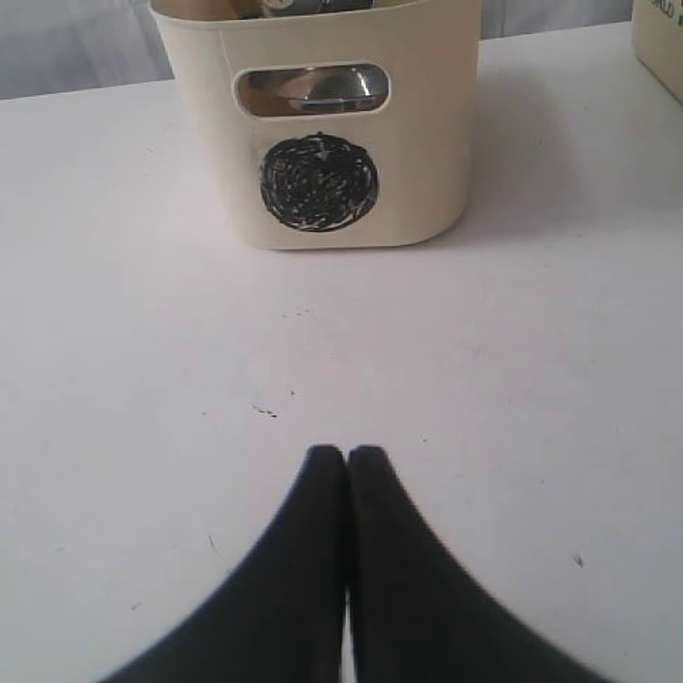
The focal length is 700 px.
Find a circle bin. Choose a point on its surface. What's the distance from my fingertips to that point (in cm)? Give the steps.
Where the fingertips would meet: at (345, 496), depth: about 12.0 cm
Circle bin: at (330, 120), depth: about 36.3 cm
Forward = object depth - fingertip depth = 36.3 - 12.0 = 24.3 cm
Right of the fingertips: about -0.4 cm
Down from the fingertips: about -13.0 cm
Straight-line distance = sqrt(forward^2 + right^2 + down^2) = sqrt(24.3^2 + (-0.4)^2 + (-13.0)^2) = 27.6 cm
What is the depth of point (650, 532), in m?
0.262
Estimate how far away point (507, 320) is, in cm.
36.5
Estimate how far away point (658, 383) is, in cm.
32.1
